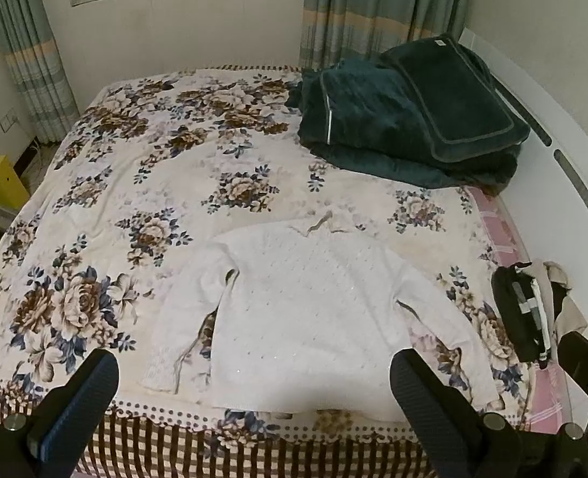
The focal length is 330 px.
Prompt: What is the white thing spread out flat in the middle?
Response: It is a long-sleeved white top.

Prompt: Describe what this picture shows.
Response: A robot gripper is above a bed with a floral cover, where a white long-sleeved top is laid out flat near a dark teal pile of folded bedding.

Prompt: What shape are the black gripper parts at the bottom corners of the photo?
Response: Elongated with rounded ends

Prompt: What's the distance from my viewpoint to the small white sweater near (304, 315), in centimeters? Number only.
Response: 65.1

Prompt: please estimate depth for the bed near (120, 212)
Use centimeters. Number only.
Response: 77.8

